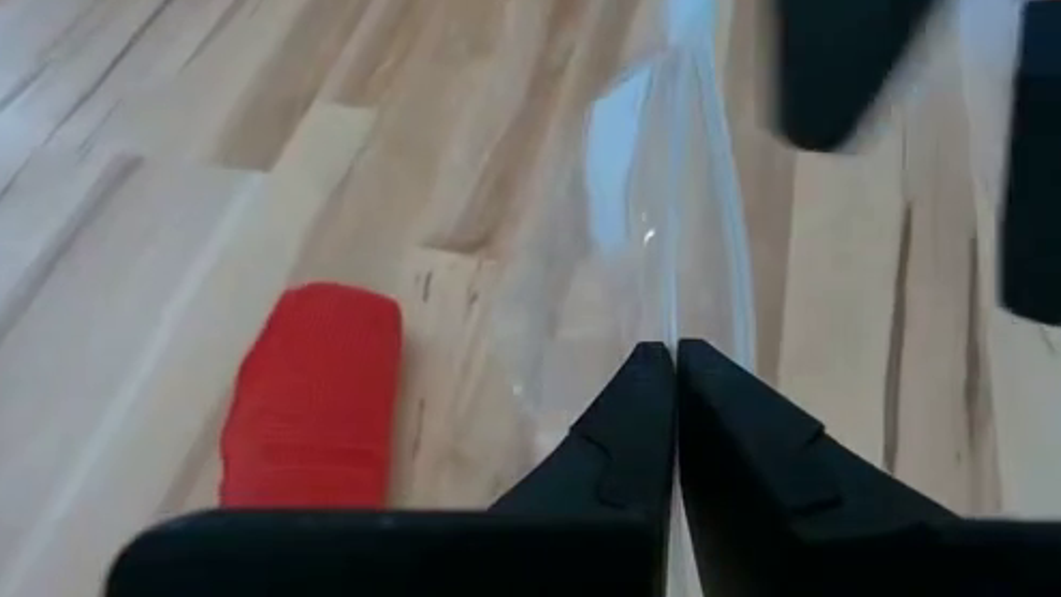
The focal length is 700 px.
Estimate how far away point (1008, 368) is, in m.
0.300
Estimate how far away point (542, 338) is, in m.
0.313
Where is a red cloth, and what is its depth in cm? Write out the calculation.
Pixel: (312, 411)
Endpoints: (234, 391), (394, 405)
Apparent size = sqrt((394 - 234)^2 + (405 - 391)^2) = 161 px
Real size ≈ 6.3 cm
Distance from the camera = focal length * real size / apparent size = 700 * 6.3 / 161 = 27.4 cm
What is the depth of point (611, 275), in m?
0.329
